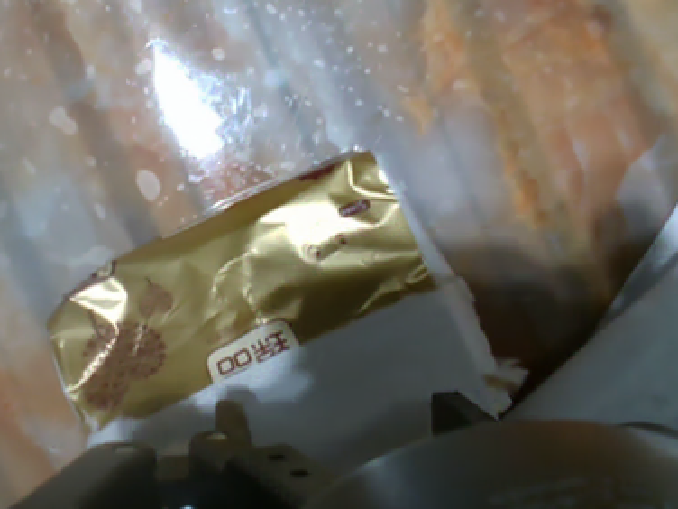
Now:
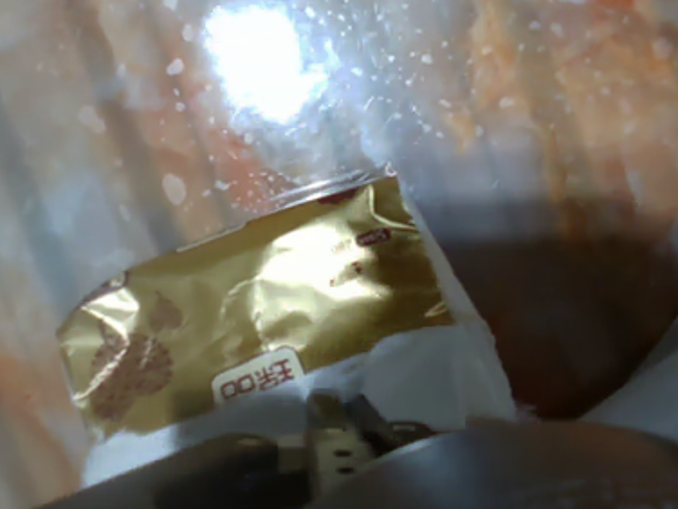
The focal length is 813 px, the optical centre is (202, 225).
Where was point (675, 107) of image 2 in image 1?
[610, 82]
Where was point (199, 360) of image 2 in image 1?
[192, 340]
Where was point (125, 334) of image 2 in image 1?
[115, 323]
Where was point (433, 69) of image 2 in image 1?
[389, 57]
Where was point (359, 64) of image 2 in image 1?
[320, 55]
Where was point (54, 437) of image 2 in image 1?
[37, 445]
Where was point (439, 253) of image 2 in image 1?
[415, 221]
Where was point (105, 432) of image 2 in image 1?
[100, 421]
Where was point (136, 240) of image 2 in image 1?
[112, 237]
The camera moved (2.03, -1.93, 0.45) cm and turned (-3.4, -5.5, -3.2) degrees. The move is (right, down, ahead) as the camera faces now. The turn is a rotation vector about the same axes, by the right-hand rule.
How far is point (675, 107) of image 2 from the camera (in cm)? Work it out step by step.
In image 1: (610, 82)
Lens distortion: small
Corrected for the turn = (610, 82) rotated by (3.4, 5.5, 3.2) degrees = (728, 49)
Disparity in y = 49 - 107 = -58 px
Pixels from centre = 49 - 225 = -176 px
Depth = (focal length × move down - pixels from centre × move ahead) / disparity = (813 × (-1.93) - (-176) × 0.45) / (-58) = (-1569.09 - (-79.2)) / (-58) = -1489.89 / (-58) = 25.7 cm
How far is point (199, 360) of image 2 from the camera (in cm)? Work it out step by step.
In image 1: (192, 340)
Lens distortion: small
Corrected for the turn = (192, 340) rotated by (3.4, 5.5, 3.2) degrees = (265, 293)
Disparity in y = 293 - 360 = -67 px
Pixels from centre = 293 - 225 = 68 px
Depth = (focal length × move down - pixels from centre × move ahead) / disparity = (813 × (-1.93) - 68 × 0.45) / (-67) = (-1569.09 - 30.6) / (-67) = -1599.69 / (-67) = 23.9 cm
